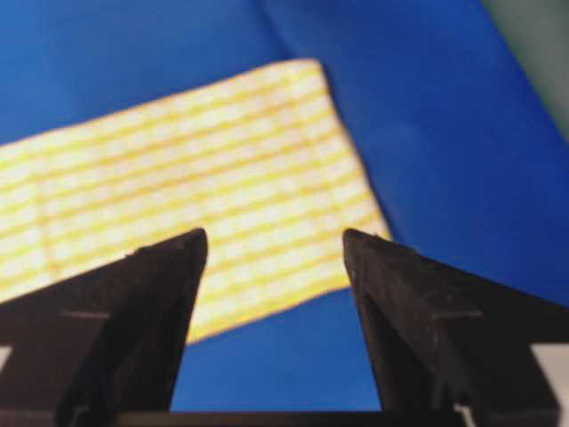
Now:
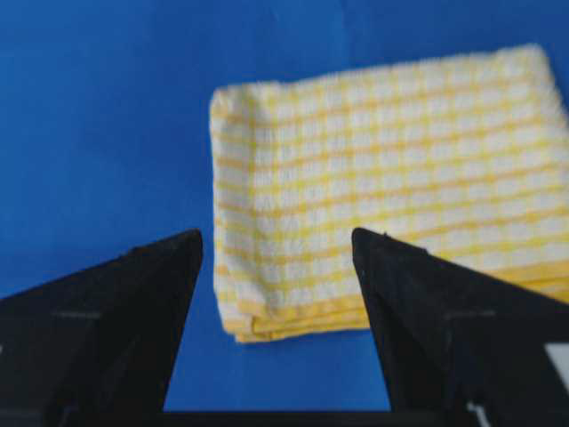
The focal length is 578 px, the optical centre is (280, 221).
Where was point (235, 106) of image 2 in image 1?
out of view
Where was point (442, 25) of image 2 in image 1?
out of view
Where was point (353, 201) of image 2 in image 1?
out of view
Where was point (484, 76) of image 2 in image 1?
out of view
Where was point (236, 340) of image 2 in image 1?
out of view
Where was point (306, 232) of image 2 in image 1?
out of view
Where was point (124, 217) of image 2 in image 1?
out of view
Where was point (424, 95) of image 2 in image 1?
out of view
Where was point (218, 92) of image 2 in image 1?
out of view
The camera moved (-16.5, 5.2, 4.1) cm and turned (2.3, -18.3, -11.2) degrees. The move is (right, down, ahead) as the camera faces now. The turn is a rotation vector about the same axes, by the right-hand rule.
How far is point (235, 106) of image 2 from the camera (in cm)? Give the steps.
Match in image 1: out of view, so can't triangulate
Estimated depth: about 31.3 cm
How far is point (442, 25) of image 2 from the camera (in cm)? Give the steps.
Match in image 1: out of view, so can't triangulate
Estimated depth: about 33.9 cm
